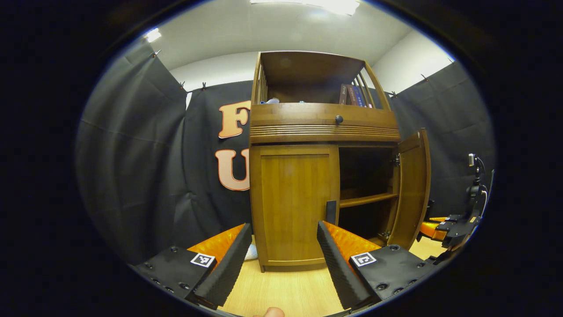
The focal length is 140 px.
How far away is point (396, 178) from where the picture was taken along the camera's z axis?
391mm

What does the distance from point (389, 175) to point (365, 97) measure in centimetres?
47.0

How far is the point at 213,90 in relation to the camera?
1.005 meters

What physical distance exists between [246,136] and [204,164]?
402 millimetres

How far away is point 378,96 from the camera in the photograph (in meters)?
0.444

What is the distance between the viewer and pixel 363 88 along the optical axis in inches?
23.23

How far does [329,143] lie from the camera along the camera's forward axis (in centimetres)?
40.8

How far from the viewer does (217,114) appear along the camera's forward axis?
964 millimetres

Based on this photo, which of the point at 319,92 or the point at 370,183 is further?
the point at 319,92

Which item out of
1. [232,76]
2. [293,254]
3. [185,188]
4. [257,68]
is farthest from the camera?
[232,76]

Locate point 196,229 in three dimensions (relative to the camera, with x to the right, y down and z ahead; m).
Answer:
(-0.627, 0.574, 0.792)

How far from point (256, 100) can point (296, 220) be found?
0.507 meters

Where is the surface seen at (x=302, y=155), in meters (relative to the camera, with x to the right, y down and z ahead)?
(0.062, -0.021, 0.411)

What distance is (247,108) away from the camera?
3.153ft

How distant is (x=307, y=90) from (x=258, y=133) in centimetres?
66.1

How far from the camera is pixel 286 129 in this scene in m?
0.405

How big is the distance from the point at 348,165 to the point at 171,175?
1.114 m

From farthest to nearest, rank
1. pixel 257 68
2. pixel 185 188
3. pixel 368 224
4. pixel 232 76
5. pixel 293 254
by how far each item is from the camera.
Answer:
pixel 232 76
pixel 185 188
pixel 368 224
pixel 257 68
pixel 293 254

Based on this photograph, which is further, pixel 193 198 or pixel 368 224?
pixel 193 198

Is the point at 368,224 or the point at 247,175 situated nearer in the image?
the point at 368,224

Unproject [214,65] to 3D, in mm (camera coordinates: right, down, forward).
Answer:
(-727, -1185, 1056)

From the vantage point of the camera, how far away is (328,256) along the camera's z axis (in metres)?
0.086

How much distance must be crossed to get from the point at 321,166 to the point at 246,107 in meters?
0.827
